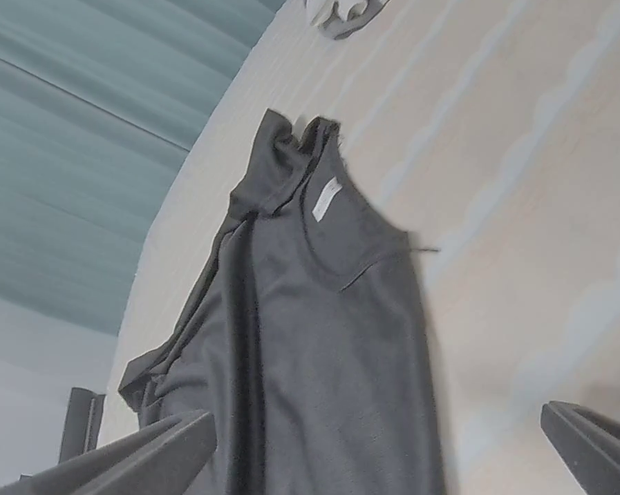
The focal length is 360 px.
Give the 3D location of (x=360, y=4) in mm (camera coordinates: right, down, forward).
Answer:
(47, -264, 340)

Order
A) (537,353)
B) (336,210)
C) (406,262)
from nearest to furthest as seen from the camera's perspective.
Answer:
1. (537,353)
2. (406,262)
3. (336,210)

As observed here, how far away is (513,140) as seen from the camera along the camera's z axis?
149mm

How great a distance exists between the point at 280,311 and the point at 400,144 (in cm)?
15.3

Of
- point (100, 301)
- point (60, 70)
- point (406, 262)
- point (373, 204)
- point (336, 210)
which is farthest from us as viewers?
point (100, 301)

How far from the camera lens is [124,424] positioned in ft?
2.246

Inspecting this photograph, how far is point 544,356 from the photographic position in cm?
10.7

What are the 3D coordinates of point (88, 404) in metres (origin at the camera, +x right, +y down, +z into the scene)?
(-1.504, 1.038, 2.138)

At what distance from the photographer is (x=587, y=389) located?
9.0 cm

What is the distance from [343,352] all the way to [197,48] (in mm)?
1649

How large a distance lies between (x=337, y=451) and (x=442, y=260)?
0.361 ft

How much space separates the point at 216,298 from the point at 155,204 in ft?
5.653

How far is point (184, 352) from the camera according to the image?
0.449 m

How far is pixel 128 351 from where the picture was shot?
35.82 inches

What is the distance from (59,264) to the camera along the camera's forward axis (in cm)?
207.7

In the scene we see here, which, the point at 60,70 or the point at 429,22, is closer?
the point at 429,22

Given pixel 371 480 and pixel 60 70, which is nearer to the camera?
pixel 371 480

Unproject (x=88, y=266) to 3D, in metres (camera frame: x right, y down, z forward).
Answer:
(-1.410, 0.128, 2.130)

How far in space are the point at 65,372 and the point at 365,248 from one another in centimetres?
274.7

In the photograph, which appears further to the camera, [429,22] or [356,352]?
[429,22]

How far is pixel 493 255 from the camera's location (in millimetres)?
140

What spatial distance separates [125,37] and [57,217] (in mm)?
1088

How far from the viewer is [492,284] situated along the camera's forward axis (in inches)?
5.37
